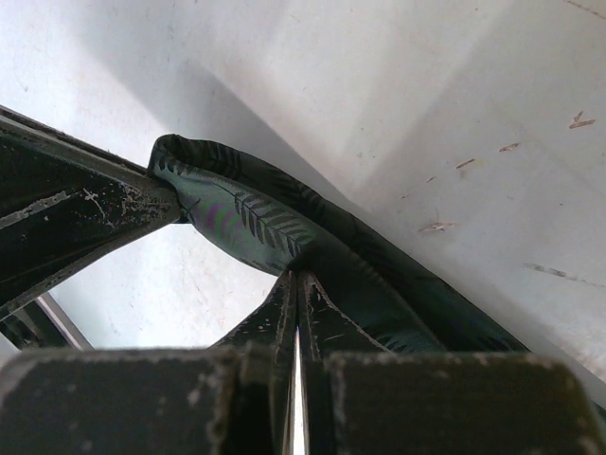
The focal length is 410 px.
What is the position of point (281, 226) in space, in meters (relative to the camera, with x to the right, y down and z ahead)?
(-0.007, 0.000, 0.133)

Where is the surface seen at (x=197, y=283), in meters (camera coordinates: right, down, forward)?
(-0.051, 0.027, 0.196)

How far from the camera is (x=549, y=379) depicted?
0.105 feet

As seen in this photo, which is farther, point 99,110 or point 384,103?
point 99,110

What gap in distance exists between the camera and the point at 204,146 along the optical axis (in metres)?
0.140

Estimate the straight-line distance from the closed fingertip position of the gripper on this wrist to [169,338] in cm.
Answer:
11.6

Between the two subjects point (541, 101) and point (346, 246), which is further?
point (346, 246)

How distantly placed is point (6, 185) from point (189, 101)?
7.1 centimetres

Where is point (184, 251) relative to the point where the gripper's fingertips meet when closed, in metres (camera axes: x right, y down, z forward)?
(-0.054, -0.007, 0.044)

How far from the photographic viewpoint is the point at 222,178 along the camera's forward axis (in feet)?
0.446

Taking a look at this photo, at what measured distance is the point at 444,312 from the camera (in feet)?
0.402

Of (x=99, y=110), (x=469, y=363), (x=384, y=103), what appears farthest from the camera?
(x=99, y=110)

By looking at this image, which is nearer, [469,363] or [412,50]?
[469,363]

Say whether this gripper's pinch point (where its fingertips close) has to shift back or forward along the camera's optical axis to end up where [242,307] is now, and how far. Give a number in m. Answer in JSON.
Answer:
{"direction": "forward", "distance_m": 0.033}

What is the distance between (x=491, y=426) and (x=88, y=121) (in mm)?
221

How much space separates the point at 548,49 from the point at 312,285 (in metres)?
0.083

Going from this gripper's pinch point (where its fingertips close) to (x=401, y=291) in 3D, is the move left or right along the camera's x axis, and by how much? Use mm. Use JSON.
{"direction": "right", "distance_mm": 33}

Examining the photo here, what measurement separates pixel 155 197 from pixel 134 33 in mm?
73

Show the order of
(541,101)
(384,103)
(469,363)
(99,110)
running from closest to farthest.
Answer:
(469,363) → (541,101) → (384,103) → (99,110)

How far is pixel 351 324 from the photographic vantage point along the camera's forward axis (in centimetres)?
9.2

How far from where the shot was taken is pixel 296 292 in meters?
0.118

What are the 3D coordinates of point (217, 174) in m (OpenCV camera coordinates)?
(-0.029, -0.018, 0.138)

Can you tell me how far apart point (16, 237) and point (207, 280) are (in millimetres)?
87

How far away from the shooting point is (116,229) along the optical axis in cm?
13.5

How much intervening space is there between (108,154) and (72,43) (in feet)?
0.309

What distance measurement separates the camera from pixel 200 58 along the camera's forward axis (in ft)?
0.484

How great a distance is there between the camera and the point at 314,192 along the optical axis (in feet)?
0.450
